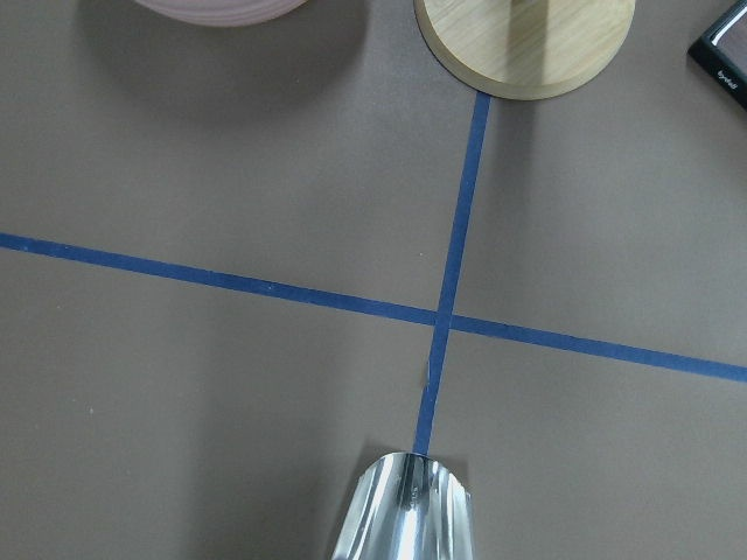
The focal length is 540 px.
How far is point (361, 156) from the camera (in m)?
0.371
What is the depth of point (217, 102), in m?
0.375
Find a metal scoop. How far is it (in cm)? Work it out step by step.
Location: (411, 508)
Edges: (349, 506), (470, 506)
Size in pixels = 470 - 349 = 121 px
Physical size ~ 7.7 cm
Distance from the camera = focal length * physical size / size in pixels = 540 * 7.7 / 121 = 34.4 cm
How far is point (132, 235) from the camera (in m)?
0.369
